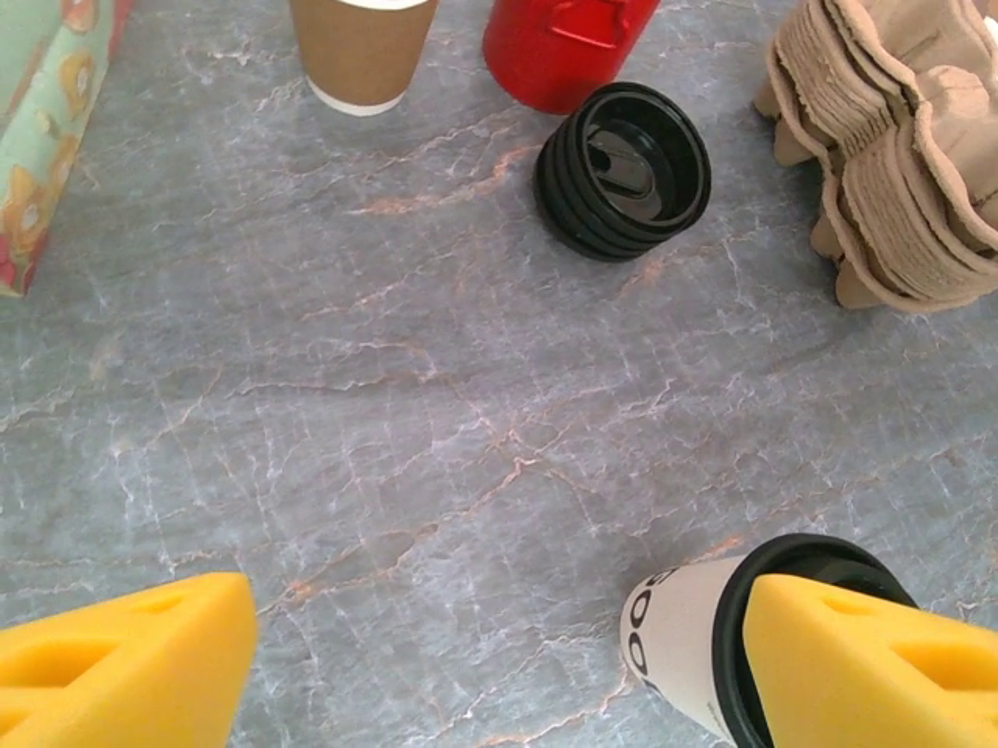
What left-right and up-down translation of the end effector aligns it with the takeout coffee at (679, 631), leaving depth alone?
a: 73 millimeters left, 129 millimeters up
b: 73 millimeters right, 129 millimeters up
c: 73 millimeters left, 129 millimeters down
d: 73 millimeters right, 129 millimeters down
=> d
Along the tool's pointing axis, how far past the tip is the takeout coffee at (679, 631)?
a: 109 millimeters
b: 194 millimeters
=> a
